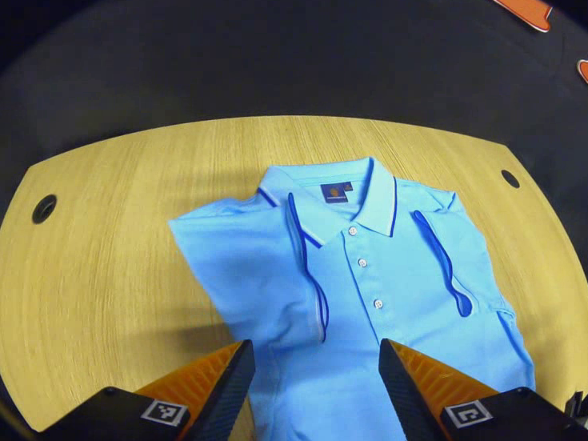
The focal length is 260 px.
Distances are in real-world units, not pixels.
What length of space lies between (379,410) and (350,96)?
489 millimetres

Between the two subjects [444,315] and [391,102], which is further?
[391,102]

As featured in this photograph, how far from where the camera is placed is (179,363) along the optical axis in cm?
18.4

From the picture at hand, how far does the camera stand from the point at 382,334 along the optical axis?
21.0 centimetres

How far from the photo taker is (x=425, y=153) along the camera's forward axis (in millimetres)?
402

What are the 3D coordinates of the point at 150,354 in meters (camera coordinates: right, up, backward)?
(-0.143, -0.138, -0.184)

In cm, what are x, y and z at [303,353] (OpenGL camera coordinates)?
(0.6, -13.0, -19.5)

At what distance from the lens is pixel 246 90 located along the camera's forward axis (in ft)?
1.131

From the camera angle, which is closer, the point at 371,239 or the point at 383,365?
the point at 383,365

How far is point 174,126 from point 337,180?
295 millimetres

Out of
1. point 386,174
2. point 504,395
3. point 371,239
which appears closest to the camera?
point 504,395

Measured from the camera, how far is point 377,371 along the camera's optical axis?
18.8cm

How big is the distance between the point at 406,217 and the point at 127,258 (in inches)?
13.25

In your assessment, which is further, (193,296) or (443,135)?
(443,135)

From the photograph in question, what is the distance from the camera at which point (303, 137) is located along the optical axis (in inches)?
14.96

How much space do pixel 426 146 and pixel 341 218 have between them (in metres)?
0.288

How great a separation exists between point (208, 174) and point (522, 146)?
0.741 m

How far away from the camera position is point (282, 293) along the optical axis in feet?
0.743

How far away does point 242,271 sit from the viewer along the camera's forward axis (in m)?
0.235

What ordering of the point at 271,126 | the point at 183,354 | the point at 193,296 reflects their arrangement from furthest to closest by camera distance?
the point at 271,126, the point at 193,296, the point at 183,354

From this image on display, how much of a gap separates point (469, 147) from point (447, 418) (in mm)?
589

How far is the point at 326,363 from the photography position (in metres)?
0.191

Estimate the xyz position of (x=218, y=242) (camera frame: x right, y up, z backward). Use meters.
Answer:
(-0.077, -0.024, -0.251)
